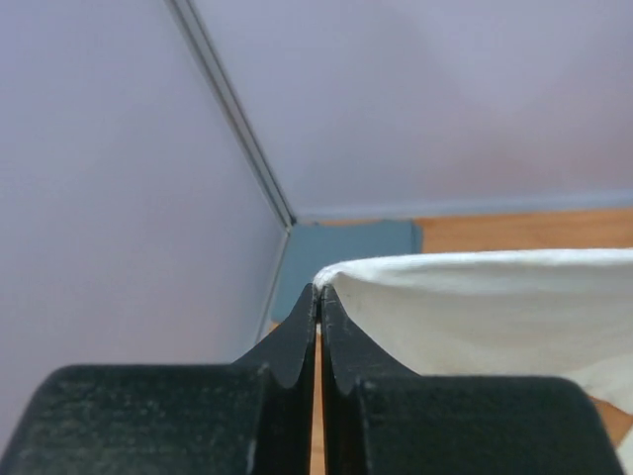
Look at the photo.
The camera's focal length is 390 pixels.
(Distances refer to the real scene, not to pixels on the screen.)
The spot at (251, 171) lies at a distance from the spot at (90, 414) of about 77.6 centimeters.
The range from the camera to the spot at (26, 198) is 37.2 centimeters.
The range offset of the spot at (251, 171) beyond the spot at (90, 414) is 75.0 centimeters.
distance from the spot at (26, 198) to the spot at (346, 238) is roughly 53.8 centimeters
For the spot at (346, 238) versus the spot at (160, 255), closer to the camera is the spot at (160, 255).
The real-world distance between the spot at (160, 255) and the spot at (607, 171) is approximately 75.2 centimeters.
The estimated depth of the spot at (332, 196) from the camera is 85.7 centimeters.
